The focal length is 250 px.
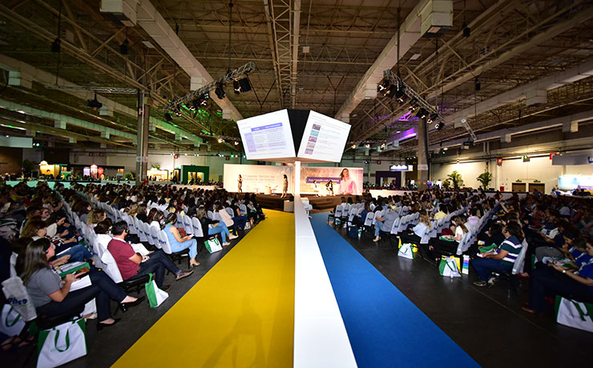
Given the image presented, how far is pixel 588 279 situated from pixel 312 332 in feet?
10.6

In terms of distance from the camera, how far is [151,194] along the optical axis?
344 inches

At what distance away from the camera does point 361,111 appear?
63.1ft

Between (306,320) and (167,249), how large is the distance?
3.34 metres

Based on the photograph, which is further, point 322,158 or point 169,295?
point 322,158

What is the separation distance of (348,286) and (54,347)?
3.48 meters

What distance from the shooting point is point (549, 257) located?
3715mm

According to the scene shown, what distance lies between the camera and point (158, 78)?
1330cm

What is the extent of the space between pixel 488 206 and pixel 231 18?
10109mm

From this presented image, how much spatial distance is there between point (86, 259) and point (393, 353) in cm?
448

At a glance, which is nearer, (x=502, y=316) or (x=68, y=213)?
(x=502, y=316)

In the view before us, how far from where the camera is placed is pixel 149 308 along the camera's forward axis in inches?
125

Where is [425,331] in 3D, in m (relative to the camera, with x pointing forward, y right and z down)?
(2.84, 1.44, 1.66)

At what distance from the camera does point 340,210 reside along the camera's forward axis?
358 inches

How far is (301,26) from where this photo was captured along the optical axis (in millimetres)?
8664

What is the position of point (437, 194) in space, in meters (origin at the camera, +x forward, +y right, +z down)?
(13.24, 7.39, 0.52)

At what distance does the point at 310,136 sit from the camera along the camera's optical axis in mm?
9992

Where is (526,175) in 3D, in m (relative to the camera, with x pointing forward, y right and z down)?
(20.02, 18.13, -0.66)

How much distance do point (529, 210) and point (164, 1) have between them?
13438 millimetres

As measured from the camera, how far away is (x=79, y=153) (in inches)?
1240

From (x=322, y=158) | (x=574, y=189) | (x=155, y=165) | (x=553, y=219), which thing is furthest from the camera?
(x=155, y=165)

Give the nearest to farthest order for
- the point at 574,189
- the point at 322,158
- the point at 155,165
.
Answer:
the point at 322,158 < the point at 574,189 < the point at 155,165

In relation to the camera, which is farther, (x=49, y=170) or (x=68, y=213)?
(x=49, y=170)
